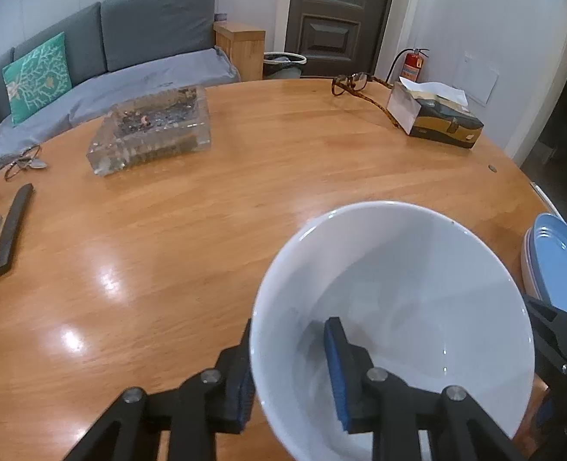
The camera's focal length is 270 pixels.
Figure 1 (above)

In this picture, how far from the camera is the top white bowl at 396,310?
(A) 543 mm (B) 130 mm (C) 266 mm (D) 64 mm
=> (B) 130 mm
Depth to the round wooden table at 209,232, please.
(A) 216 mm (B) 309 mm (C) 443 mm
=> (A) 216 mm
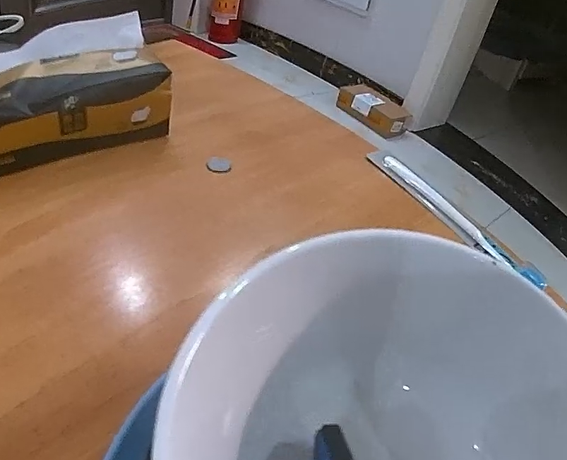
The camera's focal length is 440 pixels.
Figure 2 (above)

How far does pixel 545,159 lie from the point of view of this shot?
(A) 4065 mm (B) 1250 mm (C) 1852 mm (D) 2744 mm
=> (C) 1852 mm
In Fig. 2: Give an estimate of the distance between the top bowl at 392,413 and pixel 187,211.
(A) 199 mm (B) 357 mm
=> (A) 199 mm
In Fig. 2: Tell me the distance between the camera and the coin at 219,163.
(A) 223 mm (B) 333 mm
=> (B) 333 mm
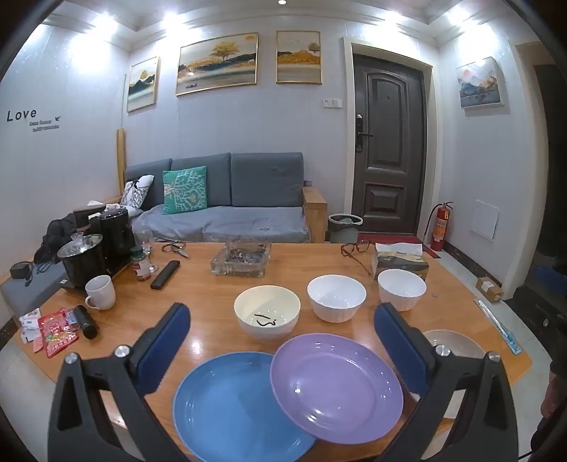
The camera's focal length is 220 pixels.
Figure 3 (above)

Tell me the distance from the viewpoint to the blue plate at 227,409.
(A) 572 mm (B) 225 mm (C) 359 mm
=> (B) 225 mm
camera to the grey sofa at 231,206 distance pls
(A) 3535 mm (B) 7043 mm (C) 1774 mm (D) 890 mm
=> (C) 1774 mm
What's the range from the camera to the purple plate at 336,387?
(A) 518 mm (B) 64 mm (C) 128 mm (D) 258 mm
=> (D) 258 mm
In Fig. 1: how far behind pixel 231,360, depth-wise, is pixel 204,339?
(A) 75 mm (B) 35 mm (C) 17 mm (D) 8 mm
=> (A) 75 mm
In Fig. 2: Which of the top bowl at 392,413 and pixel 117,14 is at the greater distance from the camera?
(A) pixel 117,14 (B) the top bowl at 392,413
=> (A) pixel 117,14
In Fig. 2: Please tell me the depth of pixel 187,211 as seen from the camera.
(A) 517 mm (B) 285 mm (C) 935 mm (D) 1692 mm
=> (B) 285 mm
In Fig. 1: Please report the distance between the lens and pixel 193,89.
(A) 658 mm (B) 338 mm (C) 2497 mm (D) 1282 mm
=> (B) 338 mm
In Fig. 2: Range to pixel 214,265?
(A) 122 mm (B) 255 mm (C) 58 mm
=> (B) 255 mm
